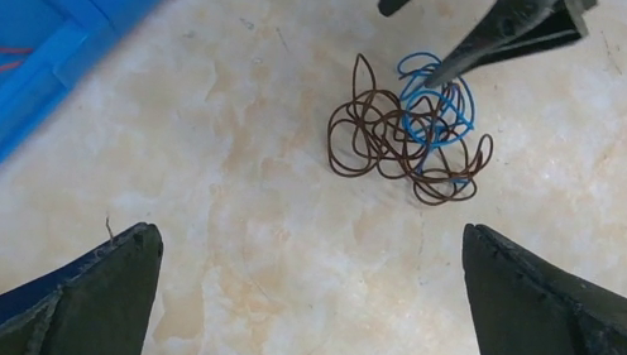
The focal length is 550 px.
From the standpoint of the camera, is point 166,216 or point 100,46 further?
point 166,216

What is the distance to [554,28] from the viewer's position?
0.247 metres

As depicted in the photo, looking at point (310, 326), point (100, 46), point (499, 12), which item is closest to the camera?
point (499, 12)

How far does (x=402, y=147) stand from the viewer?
339 mm

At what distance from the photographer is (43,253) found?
0.331 m

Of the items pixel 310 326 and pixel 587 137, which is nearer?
pixel 310 326

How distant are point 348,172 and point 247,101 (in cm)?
7.9

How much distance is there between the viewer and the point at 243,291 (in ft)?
1.107

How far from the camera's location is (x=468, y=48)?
9.76 inches

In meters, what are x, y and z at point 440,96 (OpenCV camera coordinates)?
(0.080, -0.051, 0.347)

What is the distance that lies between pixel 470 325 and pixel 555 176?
0.368 feet

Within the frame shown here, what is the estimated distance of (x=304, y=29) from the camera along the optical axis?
35.6 cm

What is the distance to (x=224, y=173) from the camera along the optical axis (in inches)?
13.52

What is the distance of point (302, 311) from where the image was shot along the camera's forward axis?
33.9 centimetres

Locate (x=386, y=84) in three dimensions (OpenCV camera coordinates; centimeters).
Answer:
(4.7, -6.1, 35.6)

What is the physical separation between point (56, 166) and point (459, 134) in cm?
25.5

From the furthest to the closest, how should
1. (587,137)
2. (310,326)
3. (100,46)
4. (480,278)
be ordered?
(587,137) > (310,326) > (100,46) > (480,278)

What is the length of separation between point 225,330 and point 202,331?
0.045 ft

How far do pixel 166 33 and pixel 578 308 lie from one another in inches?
12.45

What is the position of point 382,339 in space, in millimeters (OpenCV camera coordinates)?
(43, 100, 341)

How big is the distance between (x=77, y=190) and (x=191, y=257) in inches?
3.22

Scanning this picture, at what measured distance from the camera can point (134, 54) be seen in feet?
1.137

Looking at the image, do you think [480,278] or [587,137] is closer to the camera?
[480,278]
